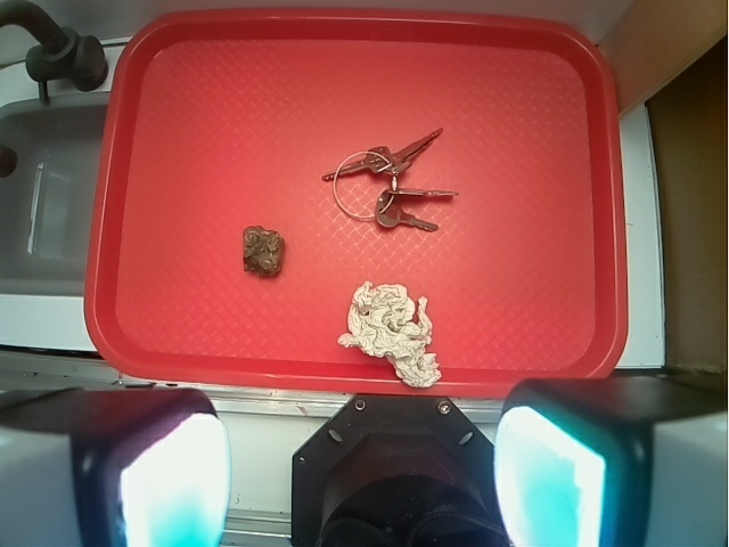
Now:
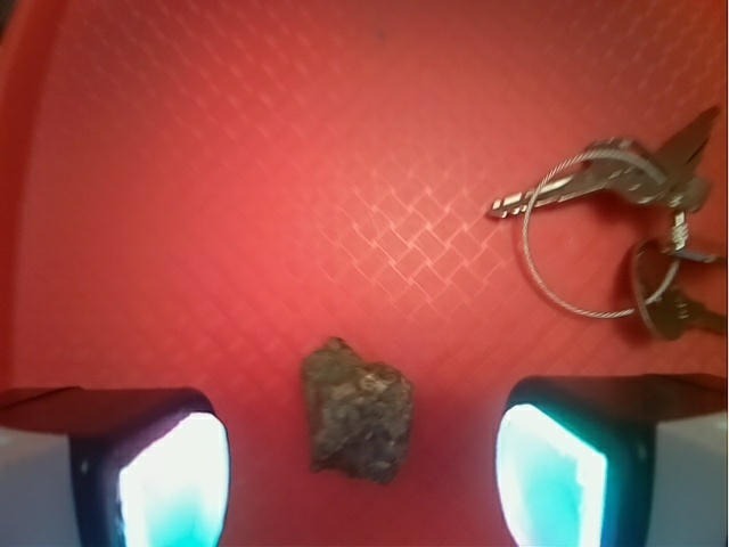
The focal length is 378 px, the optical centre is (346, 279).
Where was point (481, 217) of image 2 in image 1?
[320, 179]
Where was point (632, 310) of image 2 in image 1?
[380, 217]
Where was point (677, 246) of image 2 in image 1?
[393, 189]
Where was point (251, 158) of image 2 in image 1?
[228, 153]
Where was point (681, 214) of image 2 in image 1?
[394, 176]
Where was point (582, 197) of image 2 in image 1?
[361, 171]
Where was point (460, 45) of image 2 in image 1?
[318, 107]
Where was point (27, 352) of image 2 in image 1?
[128, 231]
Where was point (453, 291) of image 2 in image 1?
[306, 208]
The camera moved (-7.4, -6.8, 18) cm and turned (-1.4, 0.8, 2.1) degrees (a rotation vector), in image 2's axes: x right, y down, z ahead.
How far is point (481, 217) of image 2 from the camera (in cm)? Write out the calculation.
Match in image 1: (320, 179)
Lens distortion: small
Without the rotation = (320, 179) rotated by (1.4, -0.8, -2.1) degrees = (311, 170)
Disparity in x = 311 − 481 = -170 px
Pixels from centre = 311 − 346 = -35 px
Depth = (focal length × move right − pixels from centre × move ahead) / disparity = (378 × (-7.4) − (-35) × 18) / (-170) = (-2797.2 − (-630)) / (-170) = -2167.2 / (-170) = 12.7 cm
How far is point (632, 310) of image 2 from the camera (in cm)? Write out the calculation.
Match in image 1: (380, 217)
Lens distortion: too large to triangulate
Depth by eye ≈ 11.9 cm
